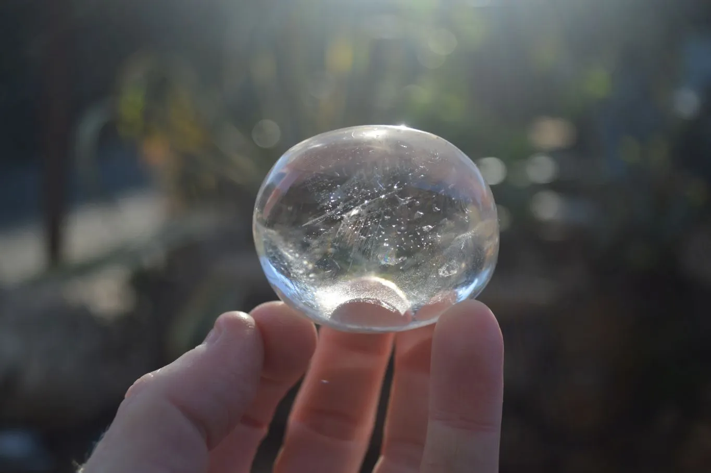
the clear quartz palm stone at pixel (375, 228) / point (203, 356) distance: 50 mm
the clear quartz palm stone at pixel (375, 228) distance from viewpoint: 202 mm
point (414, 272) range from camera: 203 mm
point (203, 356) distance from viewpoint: 194 mm
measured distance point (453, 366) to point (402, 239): 32 mm
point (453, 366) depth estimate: 194 mm
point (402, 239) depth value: 202 mm
